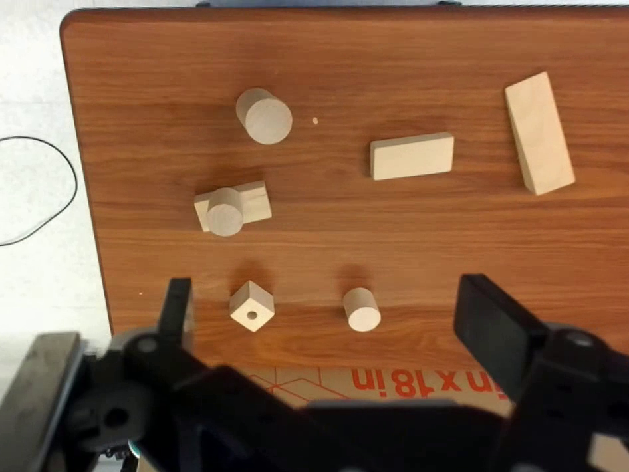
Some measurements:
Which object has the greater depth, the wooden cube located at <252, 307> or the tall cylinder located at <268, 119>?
The wooden cube
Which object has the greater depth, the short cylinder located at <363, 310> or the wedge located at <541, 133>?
The short cylinder
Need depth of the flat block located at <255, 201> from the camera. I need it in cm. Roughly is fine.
40 cm
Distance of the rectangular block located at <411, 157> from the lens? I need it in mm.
384 mm
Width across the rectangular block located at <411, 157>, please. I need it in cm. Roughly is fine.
3 cm
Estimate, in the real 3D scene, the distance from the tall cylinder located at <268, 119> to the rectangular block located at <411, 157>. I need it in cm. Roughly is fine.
13 cm
